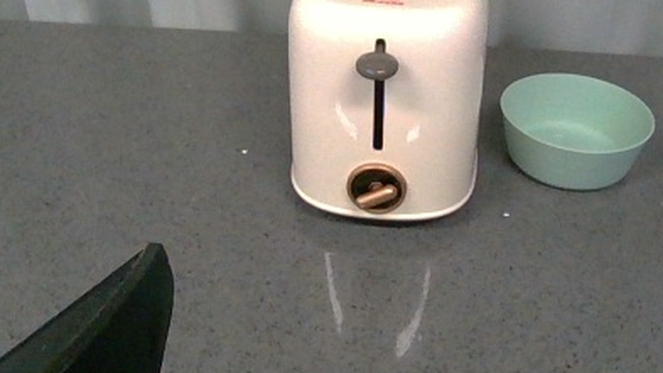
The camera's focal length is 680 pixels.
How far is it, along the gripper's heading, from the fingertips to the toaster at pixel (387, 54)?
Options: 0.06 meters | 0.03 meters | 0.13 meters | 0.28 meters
0.28 meters
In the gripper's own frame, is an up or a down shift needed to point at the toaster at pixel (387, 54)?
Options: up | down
down
